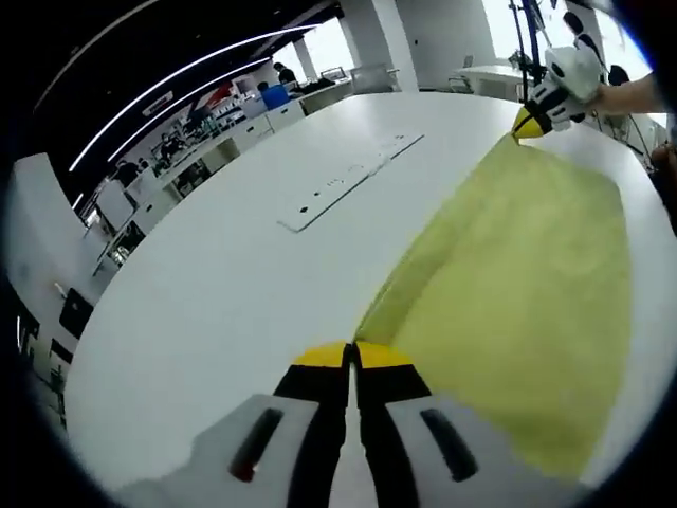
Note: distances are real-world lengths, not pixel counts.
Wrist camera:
So how far is the spot at x=387, y=142 from the spot at x=277, y=115? Say it as you would aloud.
Answer: seventy-five inches
What distance separates the spot at x=504, y=333 from the camera? Say it as you would aloud.
Answer: four inches
Which is nearest the camera out of the spot at x=387, y=142 and the spot at x=230, y=93?
Answer: the spot at x=387, y=142
Now determine: the spot at x=244, y=322 or the spot at x=277, y=115, which is farther from the camera?
Answer: the spot at x=277, y=115
What's the depth of the spot at x=227, y=275 in this frame? Say it as you would aloud.
Answer: ten inches
The spot at x=193, y=397 is how far from the camera? Say it as you would aloud.
Answer: five inches
